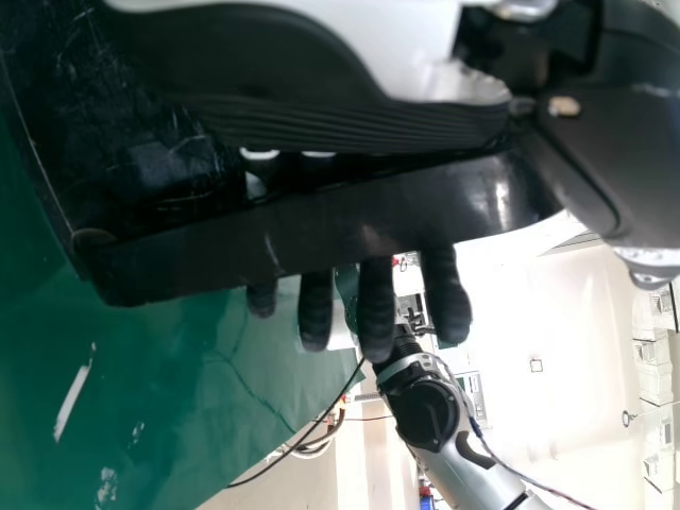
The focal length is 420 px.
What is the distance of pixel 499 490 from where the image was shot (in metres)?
0.309

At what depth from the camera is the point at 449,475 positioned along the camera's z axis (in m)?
0.330

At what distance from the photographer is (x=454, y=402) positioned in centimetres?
35.6

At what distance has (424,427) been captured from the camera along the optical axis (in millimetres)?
351

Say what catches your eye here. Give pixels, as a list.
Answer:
- long black handle bar (320, 225)

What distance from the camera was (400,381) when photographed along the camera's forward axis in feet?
1.265
